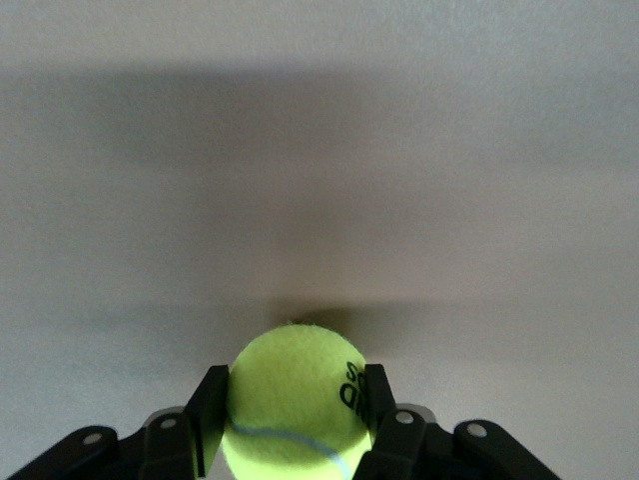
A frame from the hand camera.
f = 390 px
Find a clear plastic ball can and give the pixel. not found
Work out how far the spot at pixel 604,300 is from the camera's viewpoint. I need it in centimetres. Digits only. 16.9
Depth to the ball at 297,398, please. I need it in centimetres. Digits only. 12.8
